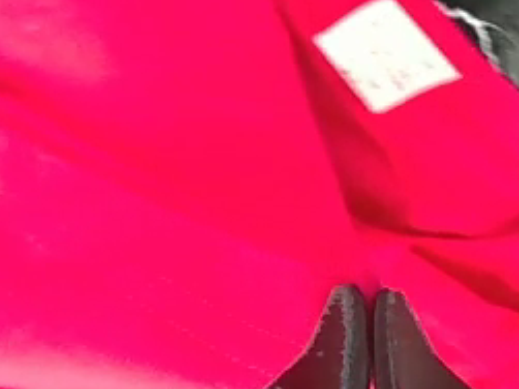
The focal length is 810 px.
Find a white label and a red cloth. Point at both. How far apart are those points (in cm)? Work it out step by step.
White label: pixel (375, 46), depth ≈ 20.5 cm
Red cloth: pixel (52, 181), depth ≈ 21.2 cm
Offset in the image plane ≈ 9.1 cm
Depth offset = 21.2 - 20.5 = 0.7 cm
Straight-line distance = sqrt(offset in the image plane^2 + depth offset^2) = sqrt(9.1^2 + 0.7^2) = 9.1 cm
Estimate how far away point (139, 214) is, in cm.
21.4
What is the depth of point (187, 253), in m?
0.216
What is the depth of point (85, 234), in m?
0.215
